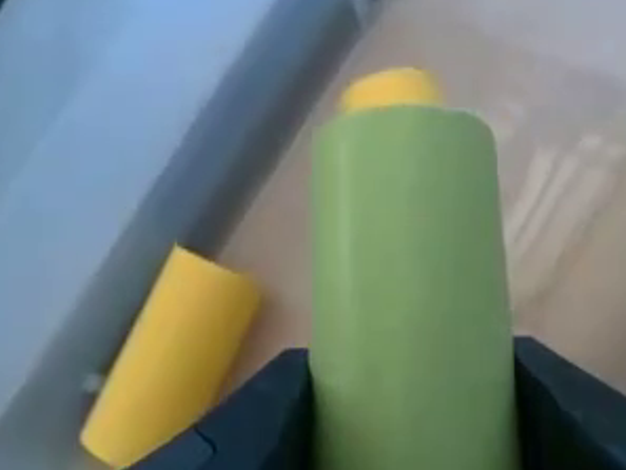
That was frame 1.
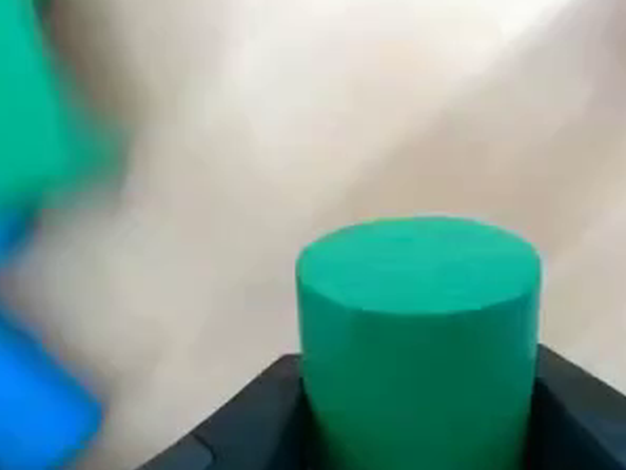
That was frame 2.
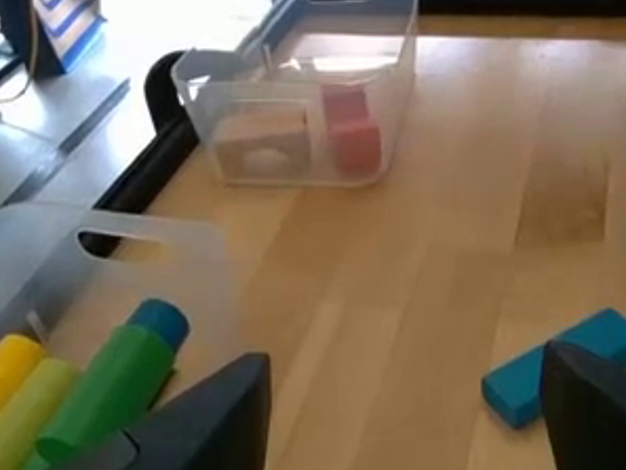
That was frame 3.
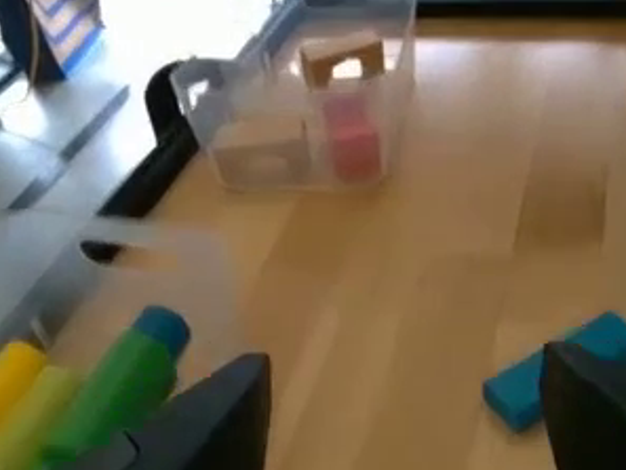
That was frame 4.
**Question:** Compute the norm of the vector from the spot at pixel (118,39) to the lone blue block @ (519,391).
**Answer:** About 2954 mm

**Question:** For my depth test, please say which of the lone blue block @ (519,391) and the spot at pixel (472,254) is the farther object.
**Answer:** The spot at pixel (472,254)

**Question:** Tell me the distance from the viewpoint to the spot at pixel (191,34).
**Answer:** About 2893 mm

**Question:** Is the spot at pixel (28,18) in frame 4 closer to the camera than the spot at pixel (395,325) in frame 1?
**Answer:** No

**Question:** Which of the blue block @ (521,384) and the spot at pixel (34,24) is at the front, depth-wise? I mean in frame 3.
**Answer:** The blue block @ (521,384)

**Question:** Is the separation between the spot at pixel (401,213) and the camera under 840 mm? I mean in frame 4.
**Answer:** Yes

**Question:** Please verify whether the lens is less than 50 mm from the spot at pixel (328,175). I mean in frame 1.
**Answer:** No

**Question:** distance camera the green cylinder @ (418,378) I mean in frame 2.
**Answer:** About 75 mm

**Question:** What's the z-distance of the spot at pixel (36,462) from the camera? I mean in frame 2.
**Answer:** About 182 mm

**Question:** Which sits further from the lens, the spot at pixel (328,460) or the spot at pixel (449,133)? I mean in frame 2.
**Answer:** The spot at pixel (449,133)

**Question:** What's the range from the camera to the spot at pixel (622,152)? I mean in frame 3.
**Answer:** About 437 mm

